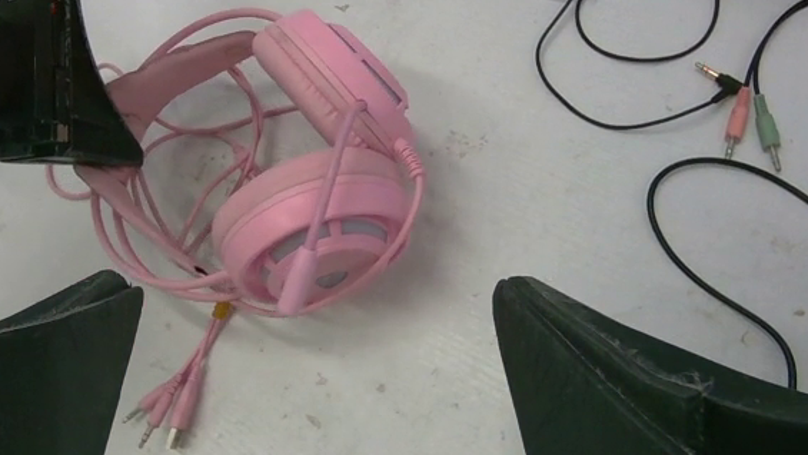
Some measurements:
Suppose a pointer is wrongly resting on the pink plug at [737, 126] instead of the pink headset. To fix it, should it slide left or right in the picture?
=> left
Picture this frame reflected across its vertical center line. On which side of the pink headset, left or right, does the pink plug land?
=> left
